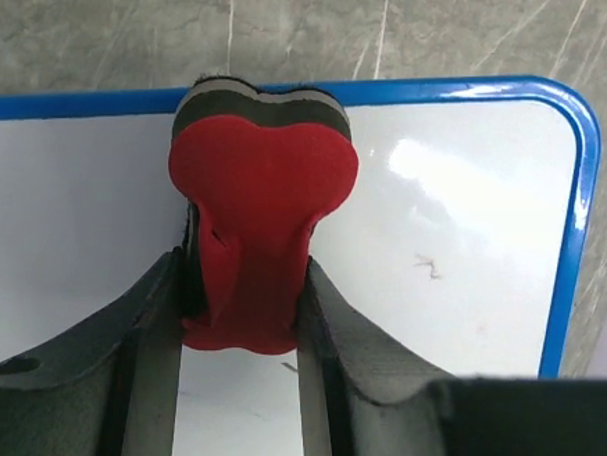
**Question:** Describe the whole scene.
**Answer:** A gripper with dark jaws holds a red and black bone-shaped object, which looks like an eraser, over a white board. The board has a blue rim with a rounded corner and a few faint marks on its surface. Behind it is a grey surface with pale streaks.

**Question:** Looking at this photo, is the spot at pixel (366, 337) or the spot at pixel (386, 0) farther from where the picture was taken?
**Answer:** The spot at pixel (386, 0).

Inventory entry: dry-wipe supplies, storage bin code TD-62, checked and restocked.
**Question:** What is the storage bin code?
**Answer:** The storage bin code is TD-62.

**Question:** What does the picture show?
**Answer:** It shows a gripper holding a red and black bone-shaped eraser against a blue-rimmed whiteboard.

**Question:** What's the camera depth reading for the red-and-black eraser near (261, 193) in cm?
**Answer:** 11.0 cm.

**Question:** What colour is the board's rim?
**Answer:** The board's rim is blue.

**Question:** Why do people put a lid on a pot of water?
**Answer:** A lid keeps heat in, so the water boils sooner.

